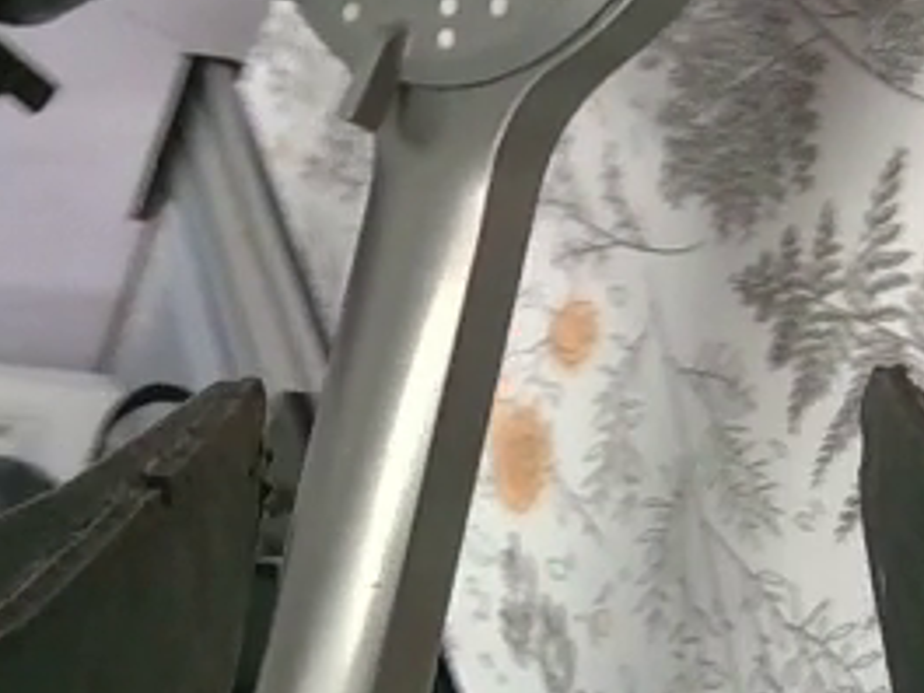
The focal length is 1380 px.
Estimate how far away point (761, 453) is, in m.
0.290
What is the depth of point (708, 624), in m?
0.295
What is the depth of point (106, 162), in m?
0.675
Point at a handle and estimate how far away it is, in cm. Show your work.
Position in the image: (393, 449)
Endpoints: (309, 452), (472, 489)
Span in the image = √((472 - 309)² + (489 - 452)²) = 167 px
True span ≈ 2.9 cm
Distance = focal length · true span / span in the image = 1380 · 2.9 / 167 = 24.0 cm
